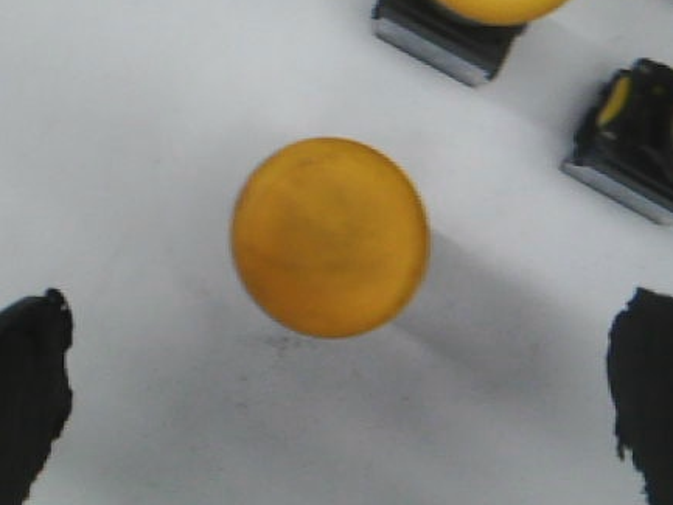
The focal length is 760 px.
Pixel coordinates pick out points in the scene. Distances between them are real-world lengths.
Please compute the straight-line distance between the point at (404,168) and the point at (92,252). Round it.
The point at (92,252) lies at a distance from the point at (404,168) of about 9 cm.

Is it more than 40 cm from the camera to the point at (655,184)? Yes or no?
No.

Can you tell how far the point at (507,179) is from the camera? Round it.
In this image, the depth of the point at (507,179) is roughly 22 cm.

how far the point at (655,184) from the point at (243,22)
Round it.
The straight-line distance between the point at (655,184) and the point at (243,22) is 12 cm.

What distance separates the point at (92,252) from the camera? Round it.
The point at (92,252) appears at a camera distance of 22 cm.

What's the depth to the point at (540,149)? Round it.
The distance between the lens and the point at (540,149) is 22 cm.

What depth does the camera see the point at (243,22) at? Round it.
From the viewpoint of this photo, the point at (243,22) is 21 cm away.

What's the z-distance of the point at (95,204) from the camera? Round it.
The distance between the lens and the point at (95,204) is 22 cm.

